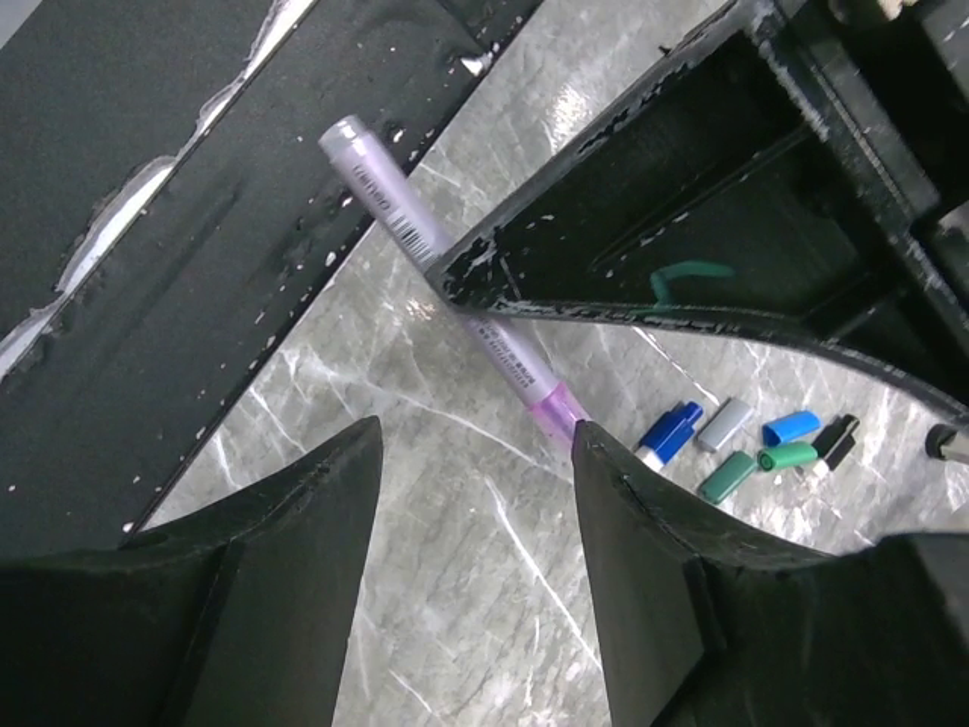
Is the thin white marker pen leftwards compared to the claw? Return a boolean.
Answer:
True
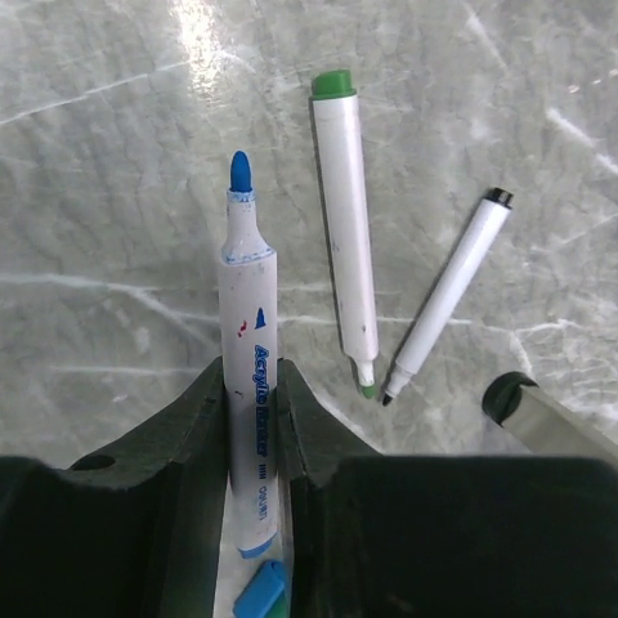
Is the green cap at pixel column 334, row 84 leftwards compared to the claw? Return a boolean.
Answer:
False
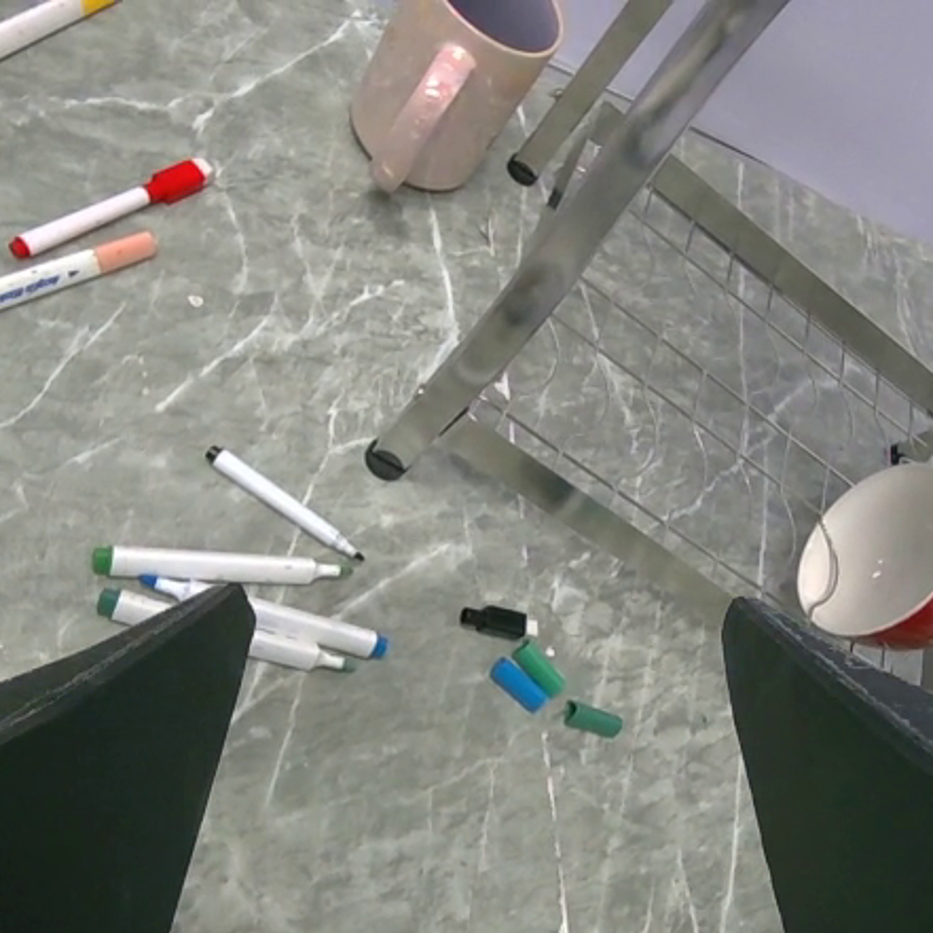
Is the white pen at pixel column 231, row 466 leftwards compared to the claw? Return a boolean.
Answer:
True
